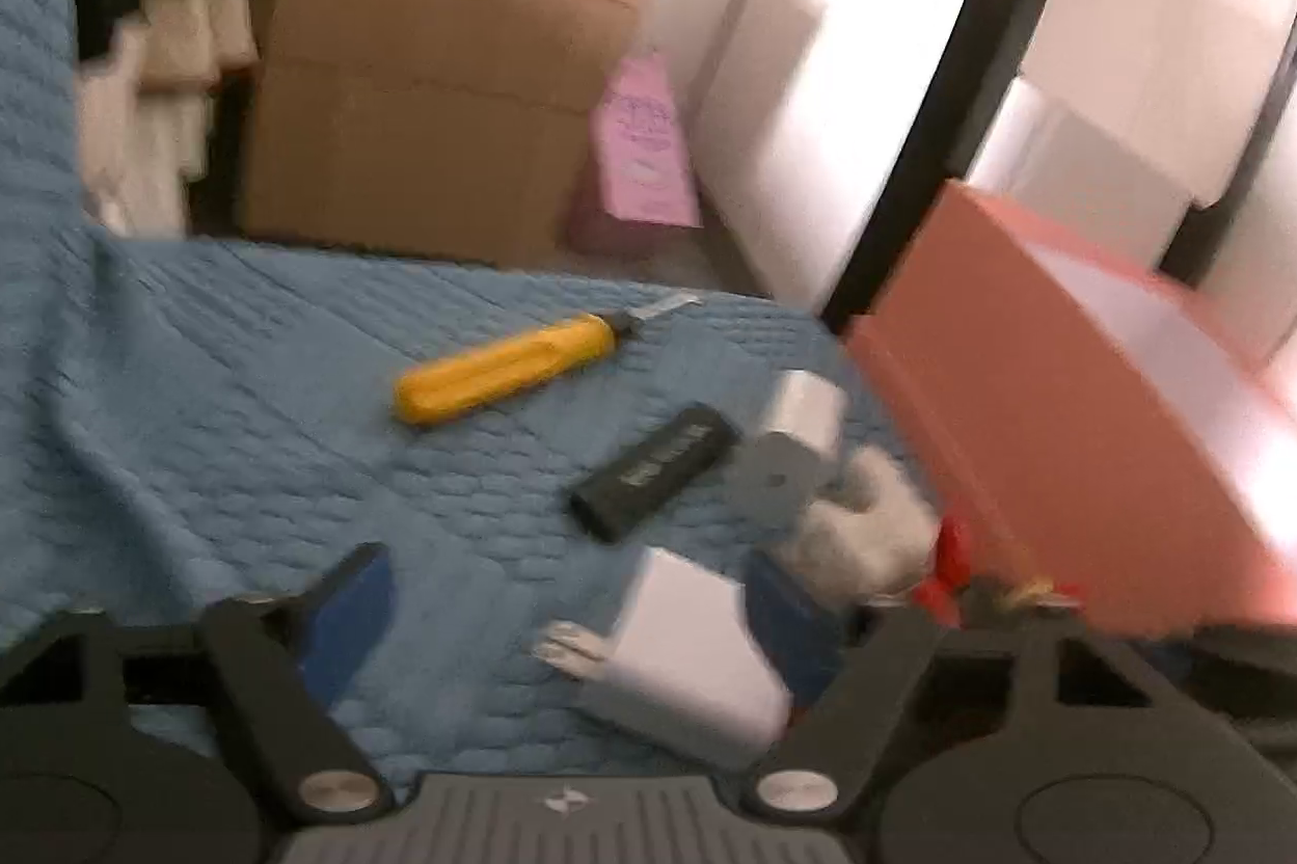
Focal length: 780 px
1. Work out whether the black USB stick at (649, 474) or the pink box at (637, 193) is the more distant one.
That's the pink box.
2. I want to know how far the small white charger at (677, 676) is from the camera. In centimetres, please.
Around 19.4 cm.
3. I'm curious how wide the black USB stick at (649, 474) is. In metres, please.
The black USB stick at (649, 474): about 0.023 m.
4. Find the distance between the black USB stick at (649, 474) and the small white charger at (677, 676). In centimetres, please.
roughly 9.0 cm
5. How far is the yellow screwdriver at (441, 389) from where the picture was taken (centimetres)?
It's roughly 26.5 cm from the lens.
